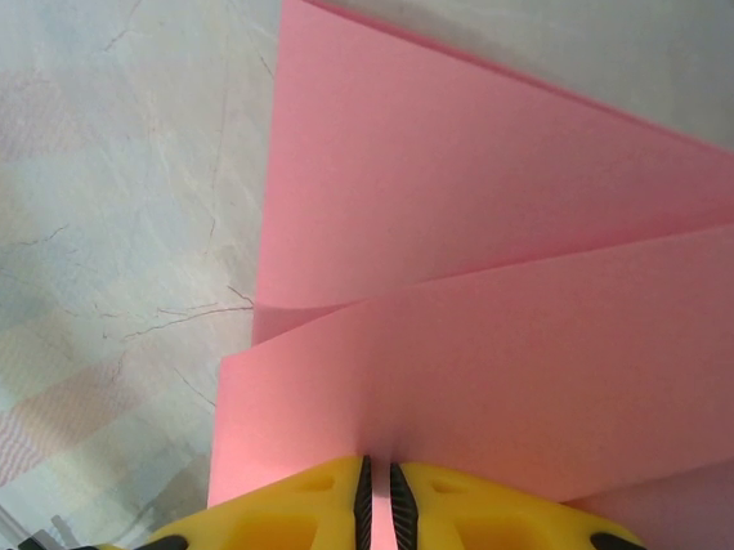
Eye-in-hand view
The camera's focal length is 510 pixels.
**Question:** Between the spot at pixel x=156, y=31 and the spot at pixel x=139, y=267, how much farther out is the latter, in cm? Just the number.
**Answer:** 3.4

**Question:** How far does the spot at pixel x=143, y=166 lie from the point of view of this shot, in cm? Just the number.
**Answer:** 10.1

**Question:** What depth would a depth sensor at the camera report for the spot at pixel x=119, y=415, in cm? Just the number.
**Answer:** 16.6

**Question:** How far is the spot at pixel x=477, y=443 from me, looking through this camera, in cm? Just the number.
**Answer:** 7.3

